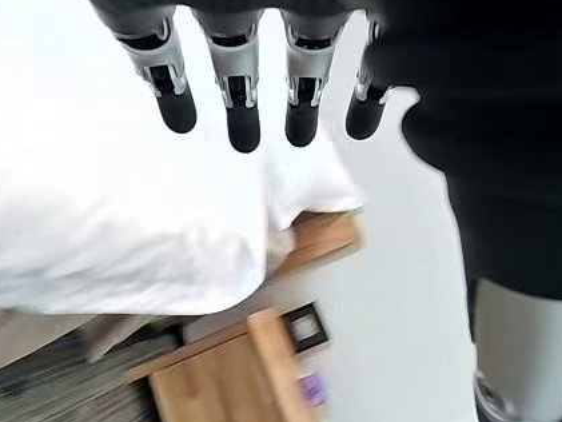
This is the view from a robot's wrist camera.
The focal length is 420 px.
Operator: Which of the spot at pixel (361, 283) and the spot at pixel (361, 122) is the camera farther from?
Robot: the spot at pixel (361, 283)
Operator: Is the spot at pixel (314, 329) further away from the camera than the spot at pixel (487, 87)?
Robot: yes
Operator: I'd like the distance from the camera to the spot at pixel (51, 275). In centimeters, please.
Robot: approximately 31 cm
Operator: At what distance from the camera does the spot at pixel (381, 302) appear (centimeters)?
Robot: approximately 139 cm
